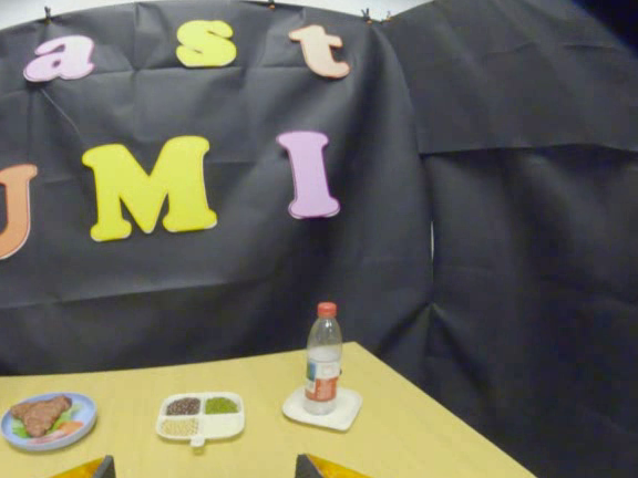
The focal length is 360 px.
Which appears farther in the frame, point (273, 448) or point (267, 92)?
point (267, 92)

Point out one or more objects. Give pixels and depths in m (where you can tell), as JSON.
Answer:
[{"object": "white coaster", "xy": [339, 418], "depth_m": 0.554}, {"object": "clear bottle", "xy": [322, 357]}, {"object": "blue plate", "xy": [48, 421], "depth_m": 0.422}, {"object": "white divided tray", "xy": [201, 417], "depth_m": 0.528}]

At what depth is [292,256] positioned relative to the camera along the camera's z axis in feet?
3.489

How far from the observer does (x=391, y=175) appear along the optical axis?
1.126m

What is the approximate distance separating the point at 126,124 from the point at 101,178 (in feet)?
0.658

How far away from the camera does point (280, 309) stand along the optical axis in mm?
1049

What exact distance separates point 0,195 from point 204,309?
0.726 meters

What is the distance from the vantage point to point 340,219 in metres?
1.121

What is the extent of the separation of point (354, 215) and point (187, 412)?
81.2cm

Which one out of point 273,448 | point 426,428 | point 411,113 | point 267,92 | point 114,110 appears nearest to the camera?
point 273,448

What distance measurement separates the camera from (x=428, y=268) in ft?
3.802

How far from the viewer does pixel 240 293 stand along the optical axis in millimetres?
1001

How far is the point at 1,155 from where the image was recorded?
27.50 inches

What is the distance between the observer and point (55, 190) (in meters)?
0.787

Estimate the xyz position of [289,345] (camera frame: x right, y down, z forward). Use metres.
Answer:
(-0.083, 0.375, 1.056)

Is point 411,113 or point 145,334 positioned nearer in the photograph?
point 145,334

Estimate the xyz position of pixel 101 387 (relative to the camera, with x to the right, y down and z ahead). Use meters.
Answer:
(-0.481, 0.378, 0.627)

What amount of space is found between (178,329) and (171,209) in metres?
0.394
